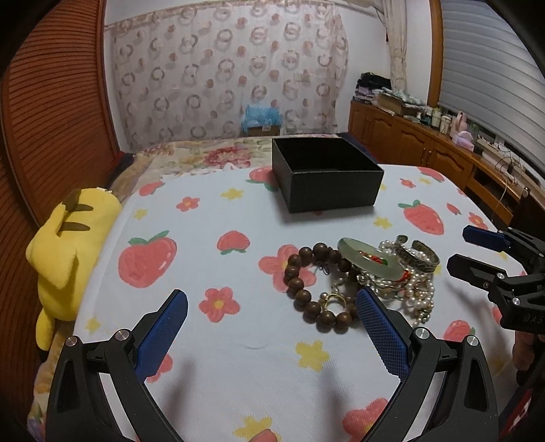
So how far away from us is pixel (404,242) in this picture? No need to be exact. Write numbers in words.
Twenty-two centimetres.

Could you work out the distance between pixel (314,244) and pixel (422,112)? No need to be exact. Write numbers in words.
One hundred ninety-two centimetres.

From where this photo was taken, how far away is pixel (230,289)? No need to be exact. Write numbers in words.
Eighteen centimetres.

